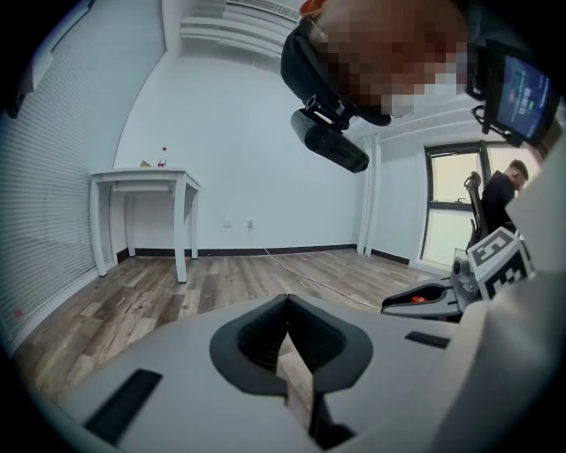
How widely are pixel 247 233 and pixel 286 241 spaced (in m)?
0.51

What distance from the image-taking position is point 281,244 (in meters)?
1.68

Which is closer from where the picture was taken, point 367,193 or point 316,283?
point 316,283

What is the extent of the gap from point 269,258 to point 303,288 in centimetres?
65.4

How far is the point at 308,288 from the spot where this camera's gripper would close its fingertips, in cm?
90.4

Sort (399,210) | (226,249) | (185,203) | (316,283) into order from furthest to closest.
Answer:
(399,210) > (226,249) > (185,203) > (316,283)

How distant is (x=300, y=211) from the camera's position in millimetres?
1731

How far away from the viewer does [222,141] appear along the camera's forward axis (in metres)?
1.21

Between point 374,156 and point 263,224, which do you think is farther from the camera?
point 374,156

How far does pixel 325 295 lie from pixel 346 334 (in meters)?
0.92

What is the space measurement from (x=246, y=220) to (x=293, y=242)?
0.67 metres

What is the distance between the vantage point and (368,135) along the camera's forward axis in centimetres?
172.6

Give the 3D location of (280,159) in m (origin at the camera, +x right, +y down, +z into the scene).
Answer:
(-0.061, -0.818, 1.523)

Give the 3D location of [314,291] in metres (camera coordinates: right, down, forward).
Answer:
(0.201, 0.455, 0.878)

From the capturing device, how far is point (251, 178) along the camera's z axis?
141.4 centimetres

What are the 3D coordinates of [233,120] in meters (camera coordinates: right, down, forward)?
(-0.594, -1.198, 1.216)

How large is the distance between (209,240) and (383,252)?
2387 millimetres

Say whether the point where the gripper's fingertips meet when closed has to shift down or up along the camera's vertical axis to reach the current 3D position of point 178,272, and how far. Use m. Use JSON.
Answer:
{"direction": "down", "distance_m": 0.251}

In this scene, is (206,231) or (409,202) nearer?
(206,231)

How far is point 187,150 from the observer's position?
107.3 cm

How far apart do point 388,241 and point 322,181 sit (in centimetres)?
135.4

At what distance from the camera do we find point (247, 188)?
1.41 metres

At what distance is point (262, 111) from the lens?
1329mm

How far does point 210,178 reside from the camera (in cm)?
123.1

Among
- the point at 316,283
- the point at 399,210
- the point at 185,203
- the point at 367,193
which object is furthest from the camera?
the point at 367,193

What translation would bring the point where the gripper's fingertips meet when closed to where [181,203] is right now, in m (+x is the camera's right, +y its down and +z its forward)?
(-0.664, -0.204, 0.604)

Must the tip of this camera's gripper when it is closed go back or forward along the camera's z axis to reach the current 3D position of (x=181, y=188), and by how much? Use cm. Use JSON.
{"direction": "forward", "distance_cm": 58.5}
